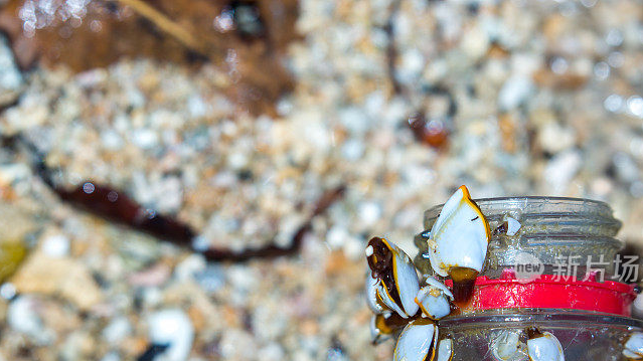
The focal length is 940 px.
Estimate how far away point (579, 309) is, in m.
0.123
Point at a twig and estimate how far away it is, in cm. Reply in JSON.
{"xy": [151, 219], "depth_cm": 19.7}
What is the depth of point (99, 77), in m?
0.199
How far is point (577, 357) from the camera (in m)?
0.125
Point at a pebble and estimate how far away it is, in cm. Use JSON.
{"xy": [171, 338], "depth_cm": 19.0}
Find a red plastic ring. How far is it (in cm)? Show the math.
Location: (550, 294)
Edges: (448, 284), (635, 296)
Size in the image = sqrt((635 - 448)^2 + (296 - 284)^2) = 187 px
Physical size: about 2.4 cm
Depth = focal length * physical size / size in the image = 940 * 2.4 / 187 = 12.1 cm
